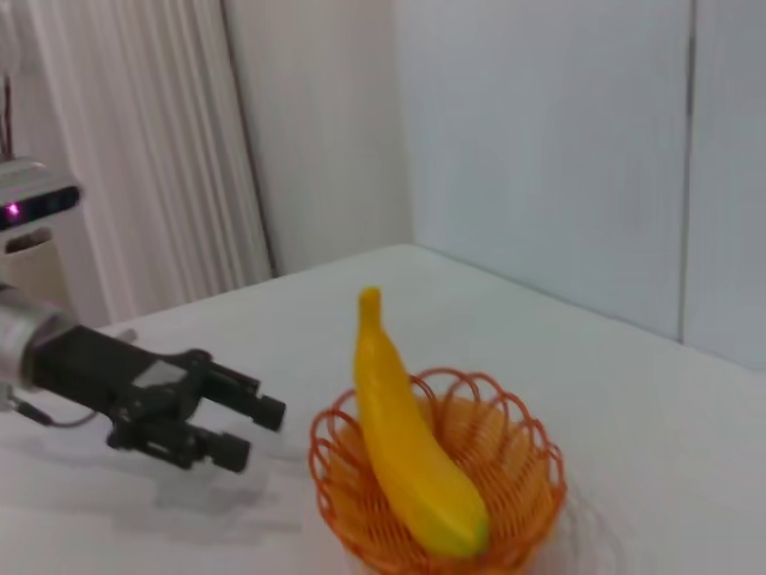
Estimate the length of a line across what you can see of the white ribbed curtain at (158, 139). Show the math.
True size ≈ 35.1 cm
Endpoints: (70, 161), (239, 119)
Size in pixels = √((239 - 70)² + (161 - 119)²) = 174 px
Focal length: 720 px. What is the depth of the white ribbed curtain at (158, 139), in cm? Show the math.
Depth = focal length × true size / size in pixels = 720 × 35.1 / 174 = 145.2 cm
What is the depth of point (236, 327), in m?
0.706
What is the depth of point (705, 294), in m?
0.529
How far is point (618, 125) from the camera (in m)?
0.560
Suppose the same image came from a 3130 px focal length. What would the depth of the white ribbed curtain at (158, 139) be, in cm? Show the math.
Depth = focal length × true size / size in pixels = 3130 × 35.1 / 174 = 631.4 cm
